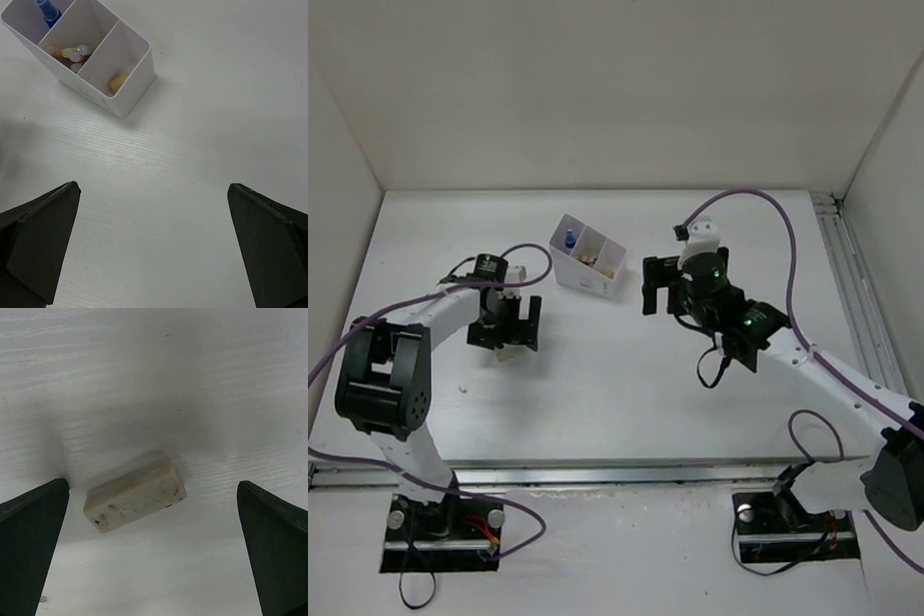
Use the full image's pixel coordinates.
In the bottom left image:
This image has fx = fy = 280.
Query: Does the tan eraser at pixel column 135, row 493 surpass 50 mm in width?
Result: No
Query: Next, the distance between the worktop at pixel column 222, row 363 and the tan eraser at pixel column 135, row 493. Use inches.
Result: 3.0
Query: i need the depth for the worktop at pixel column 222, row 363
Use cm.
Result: 12.7
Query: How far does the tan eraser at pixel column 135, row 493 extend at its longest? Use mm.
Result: 54
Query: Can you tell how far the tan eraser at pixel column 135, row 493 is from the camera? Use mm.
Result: 145
